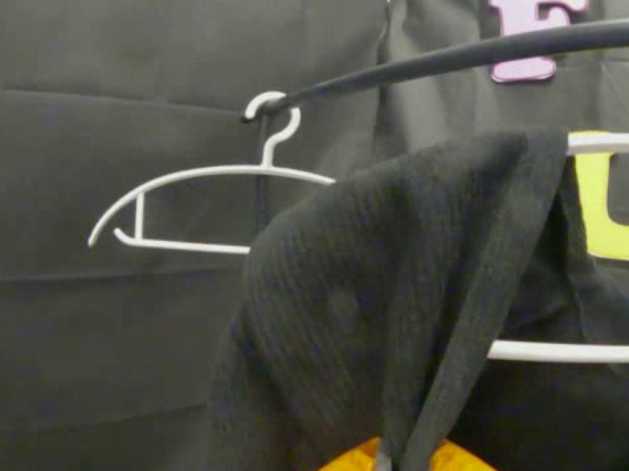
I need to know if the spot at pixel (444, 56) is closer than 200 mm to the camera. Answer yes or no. No.
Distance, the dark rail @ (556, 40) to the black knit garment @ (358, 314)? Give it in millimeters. 214 mm.
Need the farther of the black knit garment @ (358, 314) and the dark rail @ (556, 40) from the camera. The dark rail.
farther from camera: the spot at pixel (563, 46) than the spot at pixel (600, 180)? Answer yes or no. No.
